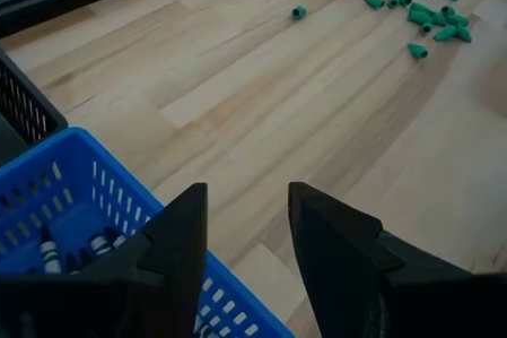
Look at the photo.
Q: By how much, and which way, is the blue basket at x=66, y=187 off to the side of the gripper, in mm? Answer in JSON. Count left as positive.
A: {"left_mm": 98}
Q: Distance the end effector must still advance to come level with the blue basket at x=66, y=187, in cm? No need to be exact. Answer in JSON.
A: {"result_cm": 9}
